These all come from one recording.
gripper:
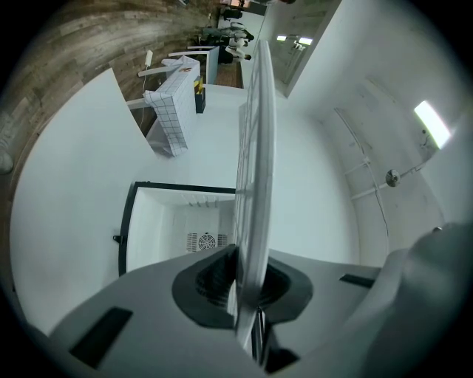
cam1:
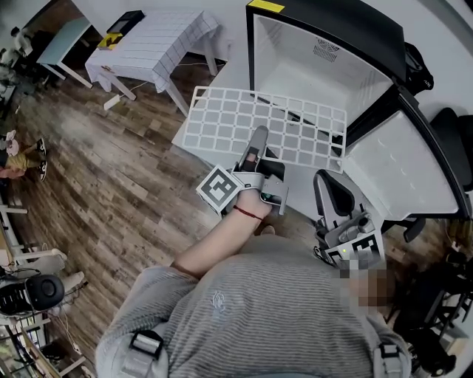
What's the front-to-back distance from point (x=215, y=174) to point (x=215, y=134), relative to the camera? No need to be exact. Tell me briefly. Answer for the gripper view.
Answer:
Looks like 23 centimeters.
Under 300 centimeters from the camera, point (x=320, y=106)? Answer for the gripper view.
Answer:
yes
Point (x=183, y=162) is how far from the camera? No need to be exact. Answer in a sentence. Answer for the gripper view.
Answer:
It's about 95 centimeters away.
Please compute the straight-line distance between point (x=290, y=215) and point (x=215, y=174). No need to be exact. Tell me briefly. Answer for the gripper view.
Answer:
roughly 87 centimeters
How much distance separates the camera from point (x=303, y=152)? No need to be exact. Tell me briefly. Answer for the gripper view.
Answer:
About 147 centimeters from the camera.
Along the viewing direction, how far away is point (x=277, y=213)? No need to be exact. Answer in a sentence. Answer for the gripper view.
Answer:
It's about 105 centimeters away.
